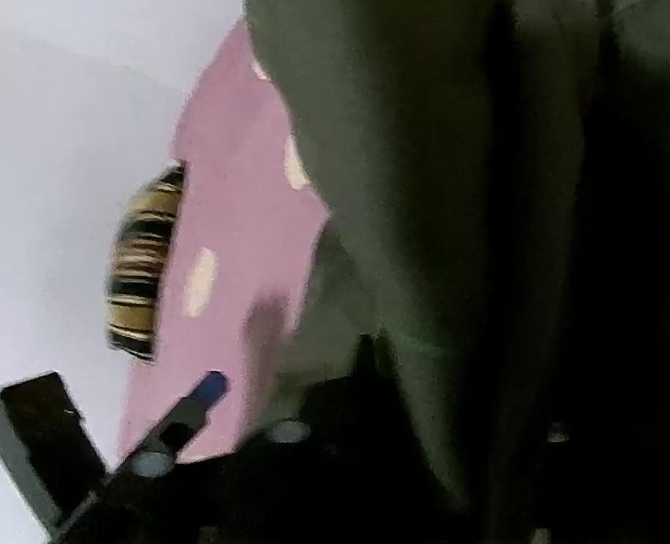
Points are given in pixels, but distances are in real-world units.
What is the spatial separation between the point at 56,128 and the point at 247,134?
912 mm

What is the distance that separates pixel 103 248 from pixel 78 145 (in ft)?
0.992

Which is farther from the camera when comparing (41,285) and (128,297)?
(41,285)

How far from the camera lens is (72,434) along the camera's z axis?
26.1cm

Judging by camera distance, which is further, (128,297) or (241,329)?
(128,297)

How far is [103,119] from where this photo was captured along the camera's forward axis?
1154 millimetres

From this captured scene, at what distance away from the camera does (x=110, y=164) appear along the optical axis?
1.165 metres

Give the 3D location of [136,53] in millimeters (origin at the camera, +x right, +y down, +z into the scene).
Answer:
(-604, -600, 1107)

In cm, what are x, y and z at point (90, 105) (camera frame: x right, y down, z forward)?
(-74.7, -46.0, 113.1)

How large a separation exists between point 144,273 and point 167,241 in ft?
0.258

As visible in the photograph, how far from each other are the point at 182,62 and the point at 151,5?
0.240 m

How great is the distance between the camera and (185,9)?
92.2 centimetres

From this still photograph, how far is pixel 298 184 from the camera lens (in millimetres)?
389

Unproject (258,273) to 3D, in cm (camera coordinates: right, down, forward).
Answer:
(-7.3, 0.2, 42.6)

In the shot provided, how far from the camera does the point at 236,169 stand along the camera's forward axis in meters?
0.555

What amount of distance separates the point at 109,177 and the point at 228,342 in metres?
0.944

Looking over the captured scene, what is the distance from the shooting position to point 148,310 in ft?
2.717

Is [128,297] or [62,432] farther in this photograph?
[128,297]

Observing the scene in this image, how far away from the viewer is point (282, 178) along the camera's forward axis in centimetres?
42.3

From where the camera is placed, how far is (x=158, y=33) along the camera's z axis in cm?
101.5

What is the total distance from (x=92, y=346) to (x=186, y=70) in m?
0.810

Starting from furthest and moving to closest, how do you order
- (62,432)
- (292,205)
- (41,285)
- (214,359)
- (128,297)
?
(41,285)
(128,297)
(214,359)
(292,205)
(62,432)

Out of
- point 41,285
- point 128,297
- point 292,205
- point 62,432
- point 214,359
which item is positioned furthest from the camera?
point 41,285
